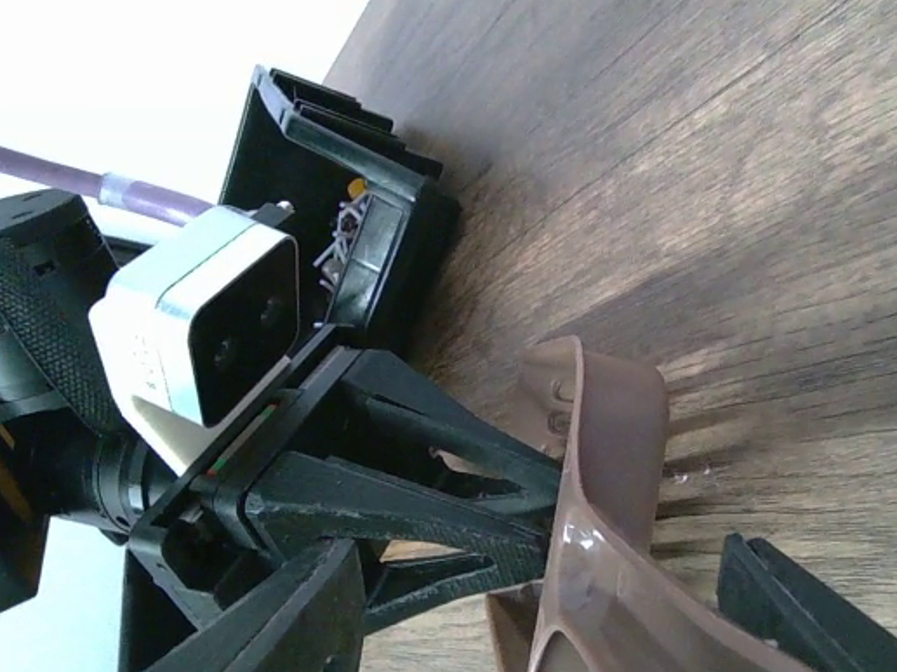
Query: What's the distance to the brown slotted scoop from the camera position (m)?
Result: Its depth is about 0.101 m.
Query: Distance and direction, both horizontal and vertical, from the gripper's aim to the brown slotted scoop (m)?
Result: Shift it 0.011 m to the right and 0.012 m down.
